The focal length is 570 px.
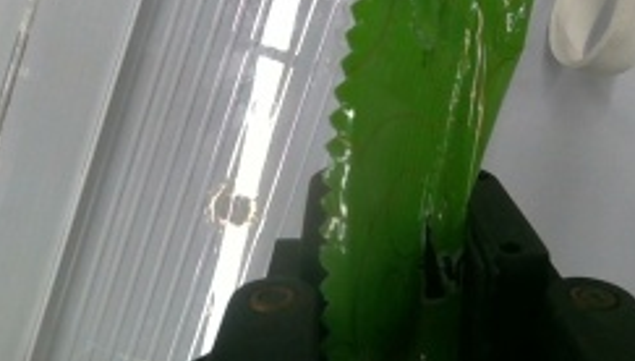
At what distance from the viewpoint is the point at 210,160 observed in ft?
0.917

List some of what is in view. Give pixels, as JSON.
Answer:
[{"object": "packet", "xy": [416, 105]}]

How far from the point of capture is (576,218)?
0.272 meters

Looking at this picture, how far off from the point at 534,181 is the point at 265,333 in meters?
0.235

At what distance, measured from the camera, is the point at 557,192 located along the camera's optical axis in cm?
27.2

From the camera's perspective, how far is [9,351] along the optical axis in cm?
29.4

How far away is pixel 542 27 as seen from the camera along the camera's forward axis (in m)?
0.266

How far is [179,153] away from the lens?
0.280m

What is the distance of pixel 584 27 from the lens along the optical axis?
265 mm

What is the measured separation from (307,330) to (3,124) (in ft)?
0.882

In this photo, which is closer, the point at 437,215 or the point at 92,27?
the point at 437,215

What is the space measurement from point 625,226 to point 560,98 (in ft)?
0.233

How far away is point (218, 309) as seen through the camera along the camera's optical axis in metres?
0.286

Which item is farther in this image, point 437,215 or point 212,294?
point 212,294

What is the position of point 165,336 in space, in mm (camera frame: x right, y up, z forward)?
(-75, -78, 289)

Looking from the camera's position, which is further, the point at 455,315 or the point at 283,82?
the point at 283,82

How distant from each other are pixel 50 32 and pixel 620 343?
0.285m

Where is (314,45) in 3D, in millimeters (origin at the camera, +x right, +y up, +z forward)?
(-1, 65, 272)
